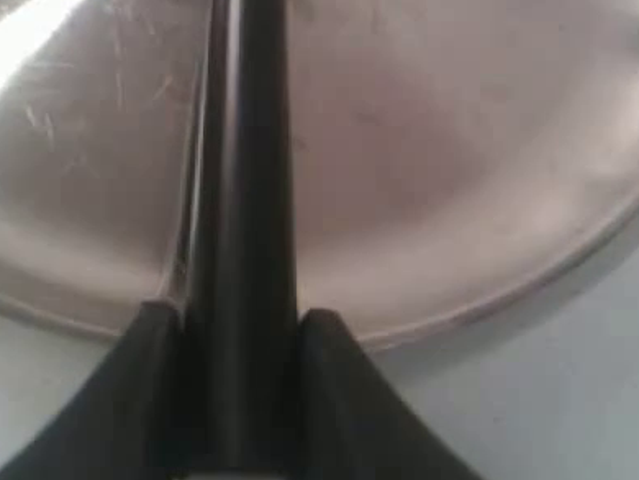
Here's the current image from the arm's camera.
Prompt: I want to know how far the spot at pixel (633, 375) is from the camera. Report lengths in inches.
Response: roughly 7.5 in

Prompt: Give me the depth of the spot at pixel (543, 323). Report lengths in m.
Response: roughly 0.193 m

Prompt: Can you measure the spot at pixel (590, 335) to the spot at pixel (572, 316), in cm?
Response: roughly 0.5 cm

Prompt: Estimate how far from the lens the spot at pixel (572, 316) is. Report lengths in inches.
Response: roughly 7.7 in

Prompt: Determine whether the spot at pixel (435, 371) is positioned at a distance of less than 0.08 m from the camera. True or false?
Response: false

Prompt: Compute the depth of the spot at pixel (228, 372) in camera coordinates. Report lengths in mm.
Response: roughly 112 mm

